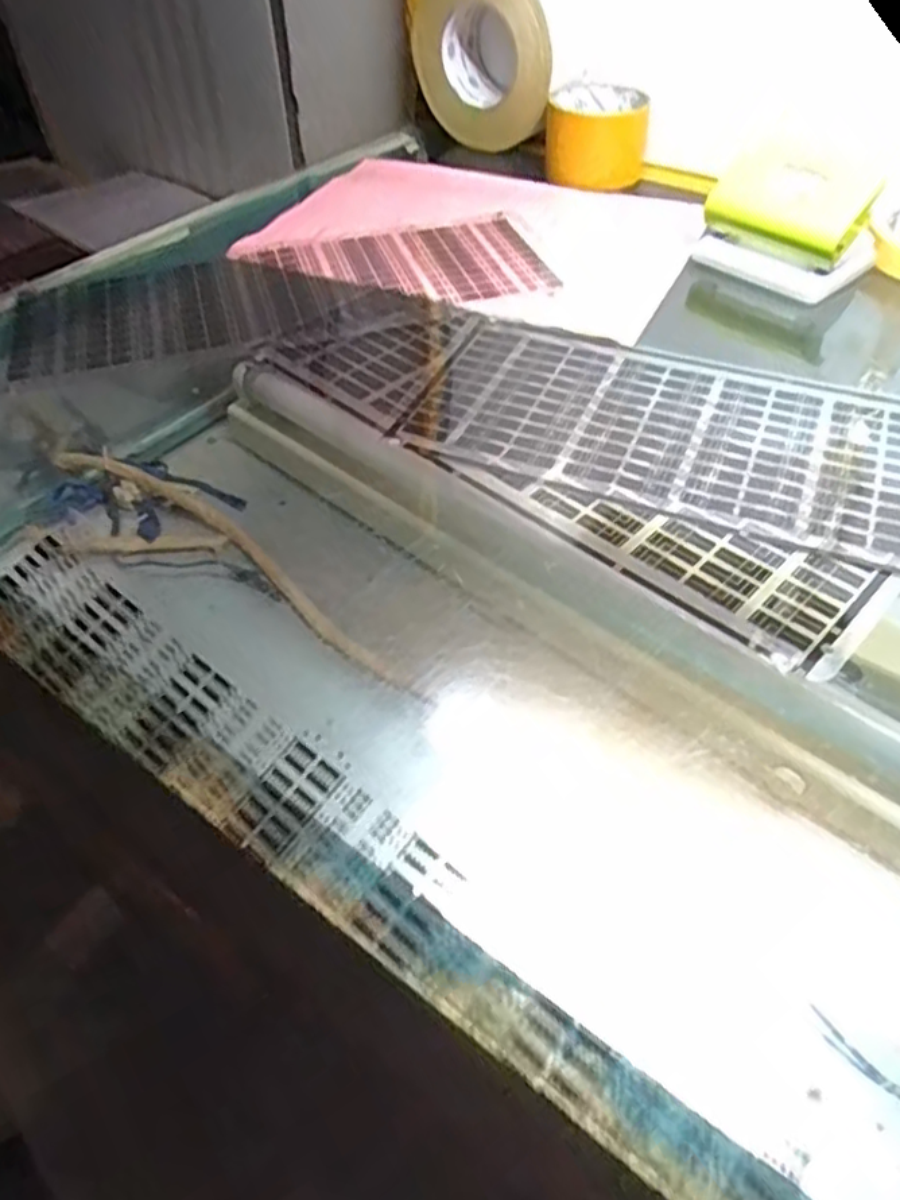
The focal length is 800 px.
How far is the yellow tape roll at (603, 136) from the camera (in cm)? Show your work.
Endpoints: (597, 80), (597, 191)
Real span ≈ 8.8 cm
Apparent span = 191 − 80 = 111 px
Depth = focal length × real span ÷ apparent span = 800 × 8.8 ÷ 111 = 63.4 cm
